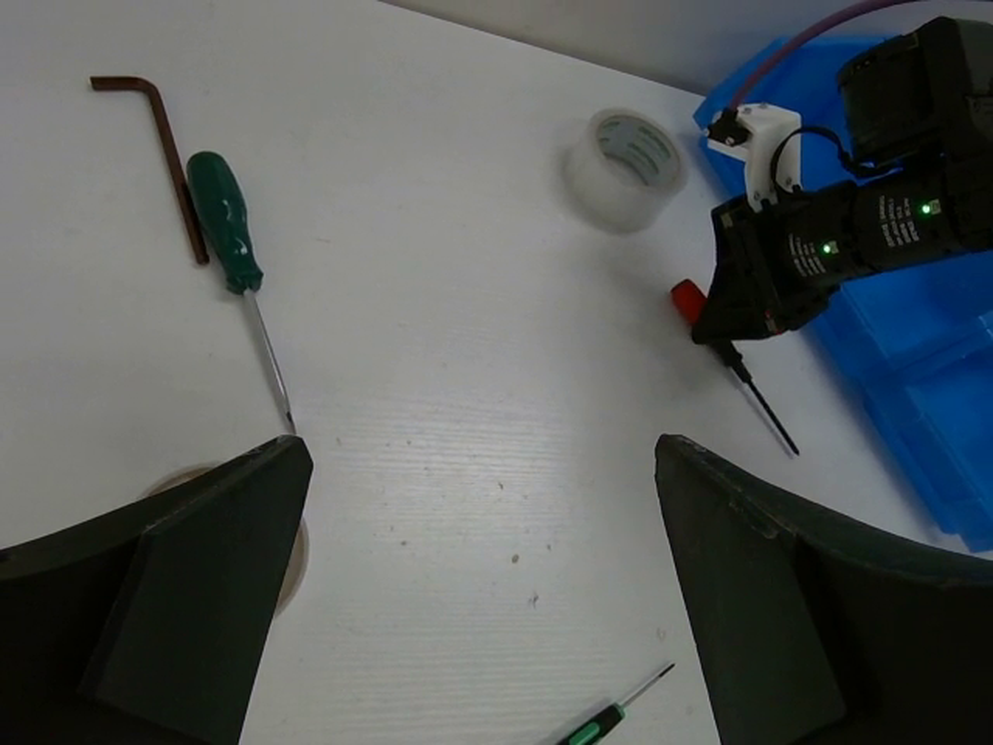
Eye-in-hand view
**Question:** Seen from the wrist camera, if a straight sideways move brings the gripper against the green-handled screwdriver at <214, 193>, which side of the green-handled screwdriver at <214, 193>, left or right, gets touched?
**Answer:** right

**Question:** Would a small rightward step of the gripper, as seen by the wrist camera, shrink its side-to-side gap to the brown hex key at <109, 81>?
**Answer:** no

